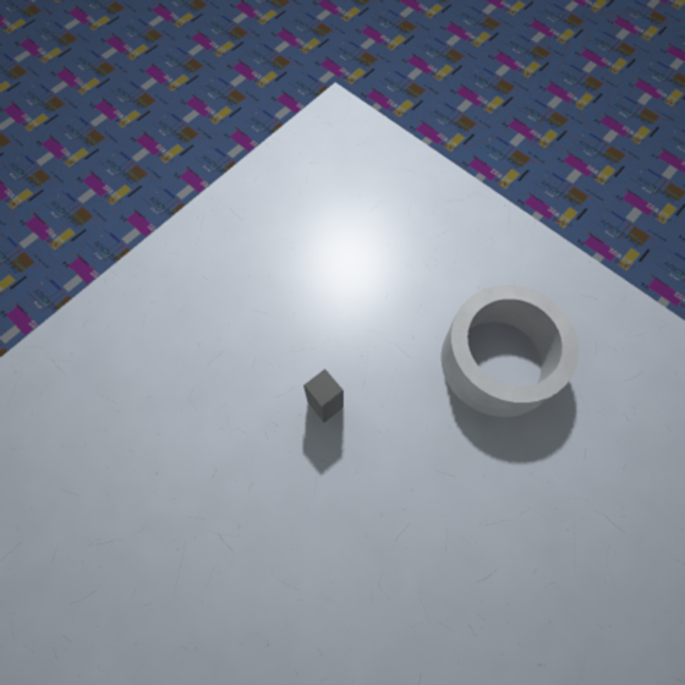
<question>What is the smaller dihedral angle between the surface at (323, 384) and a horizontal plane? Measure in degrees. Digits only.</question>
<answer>0</answer>
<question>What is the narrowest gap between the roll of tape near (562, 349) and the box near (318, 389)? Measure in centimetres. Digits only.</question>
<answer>9.3</answer>
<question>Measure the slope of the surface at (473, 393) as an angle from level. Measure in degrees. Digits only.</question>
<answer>89</answer>
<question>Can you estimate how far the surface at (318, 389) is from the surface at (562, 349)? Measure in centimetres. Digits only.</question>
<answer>19.8</answer>
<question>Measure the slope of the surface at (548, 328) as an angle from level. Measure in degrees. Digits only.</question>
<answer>90</answer>
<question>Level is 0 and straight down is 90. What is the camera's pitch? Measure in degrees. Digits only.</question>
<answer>69</answer>
